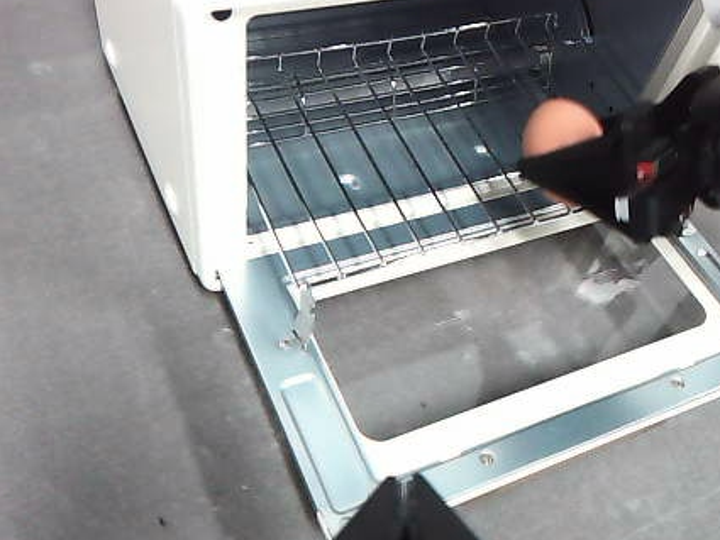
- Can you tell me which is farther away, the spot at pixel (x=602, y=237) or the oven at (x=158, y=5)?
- That would be the spot at pixel (x=602, y=237).
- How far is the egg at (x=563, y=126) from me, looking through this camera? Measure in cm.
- Its depth is about 42.3 cm.
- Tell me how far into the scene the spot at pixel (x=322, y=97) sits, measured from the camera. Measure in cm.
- Close to 53.4 cm.
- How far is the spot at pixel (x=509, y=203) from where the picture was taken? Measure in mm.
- Maybe 476 mm.
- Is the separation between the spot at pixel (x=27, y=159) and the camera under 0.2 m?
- No.
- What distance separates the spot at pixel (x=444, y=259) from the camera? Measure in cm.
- Roughly 45.7 cm.
